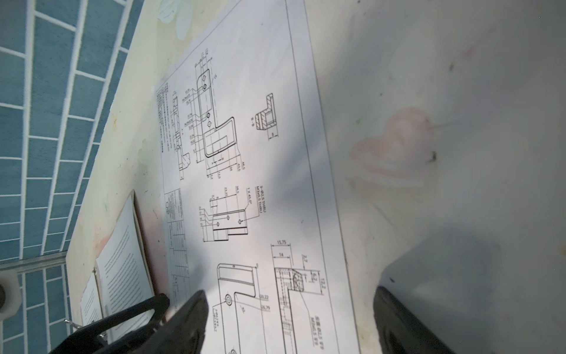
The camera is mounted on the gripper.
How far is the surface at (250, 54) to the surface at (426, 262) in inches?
6.3 inches.
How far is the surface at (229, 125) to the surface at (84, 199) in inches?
22.0 inches.
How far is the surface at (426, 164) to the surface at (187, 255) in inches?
8.3 inches.
